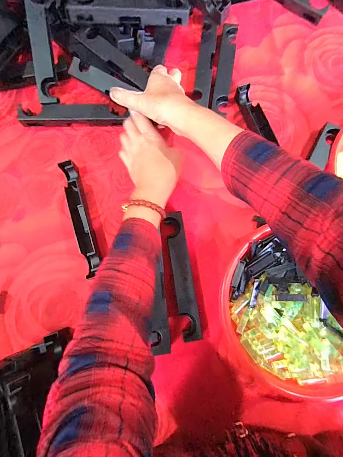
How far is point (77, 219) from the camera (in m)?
0.394
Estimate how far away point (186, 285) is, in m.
0.378
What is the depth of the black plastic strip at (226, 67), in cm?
46.1
